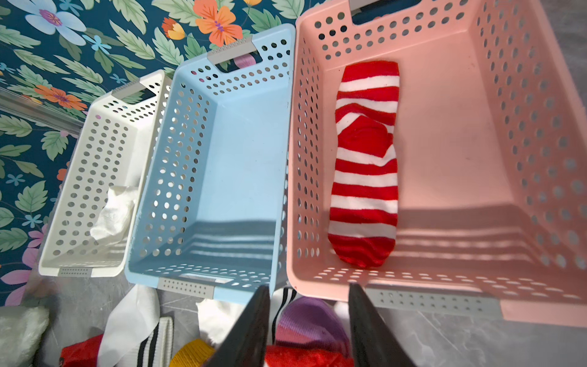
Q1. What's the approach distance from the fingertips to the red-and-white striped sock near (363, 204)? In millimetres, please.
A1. 135 mm or so.

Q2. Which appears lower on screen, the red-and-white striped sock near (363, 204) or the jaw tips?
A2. The jaw tips are lower in the shot.

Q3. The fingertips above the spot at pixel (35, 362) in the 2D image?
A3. Yes.

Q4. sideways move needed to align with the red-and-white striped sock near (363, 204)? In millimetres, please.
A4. About 68 mm to the right.

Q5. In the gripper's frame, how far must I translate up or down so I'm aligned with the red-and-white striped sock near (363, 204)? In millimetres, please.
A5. Shift 41 mm down.

